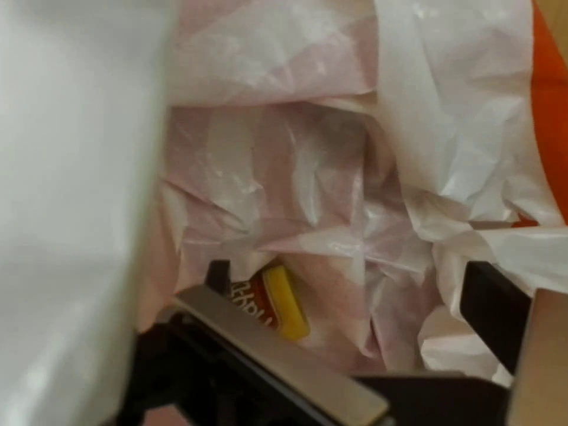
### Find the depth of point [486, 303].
Approx. 133 mm.

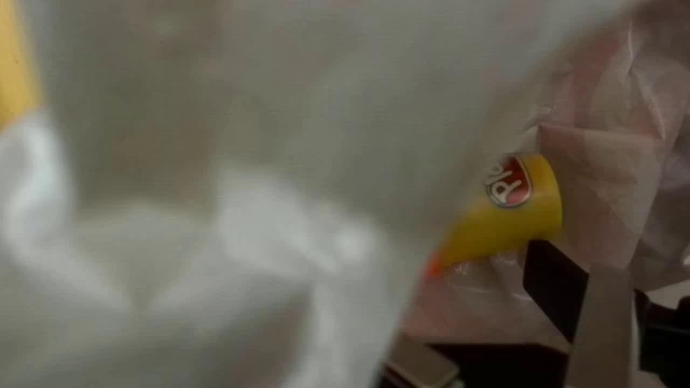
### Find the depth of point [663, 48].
Approx. 139 mm.

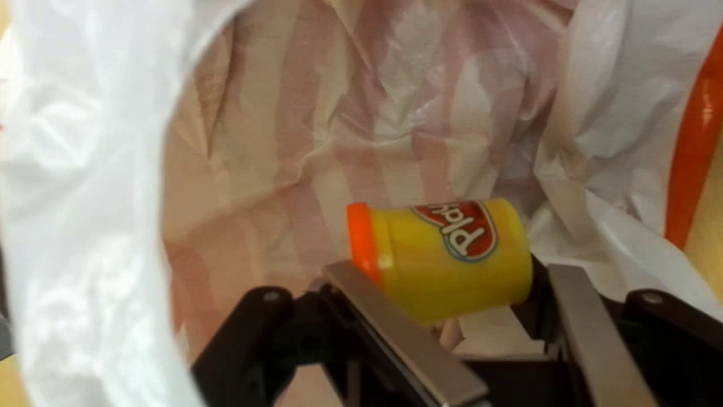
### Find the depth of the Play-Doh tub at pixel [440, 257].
Approx. 130 mm.

